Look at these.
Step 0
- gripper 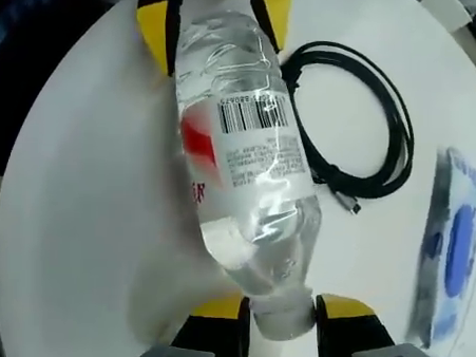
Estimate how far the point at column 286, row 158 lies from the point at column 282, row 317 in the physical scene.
roughly 6.9 centimetres
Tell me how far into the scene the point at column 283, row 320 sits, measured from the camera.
roughly 8.4 centimetres
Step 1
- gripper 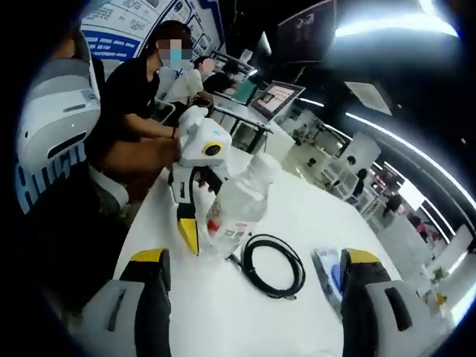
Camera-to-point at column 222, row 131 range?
roughly 21.0 centimetres
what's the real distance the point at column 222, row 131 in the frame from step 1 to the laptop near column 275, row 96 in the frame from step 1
roughly 63.4 centimetres
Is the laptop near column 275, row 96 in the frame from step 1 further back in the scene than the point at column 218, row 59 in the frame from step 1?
no
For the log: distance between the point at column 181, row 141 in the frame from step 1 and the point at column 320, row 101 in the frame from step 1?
roughly 587.7 centimetres
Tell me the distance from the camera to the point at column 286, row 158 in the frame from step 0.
roughly 8.3 centimetres
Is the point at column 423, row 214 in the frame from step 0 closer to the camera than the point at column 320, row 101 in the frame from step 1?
yes
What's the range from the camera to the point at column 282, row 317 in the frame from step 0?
roughly 8.4 centimetres
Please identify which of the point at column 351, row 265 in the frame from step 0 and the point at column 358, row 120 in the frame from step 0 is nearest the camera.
the point at column 351, row 265 in the frame from step 0
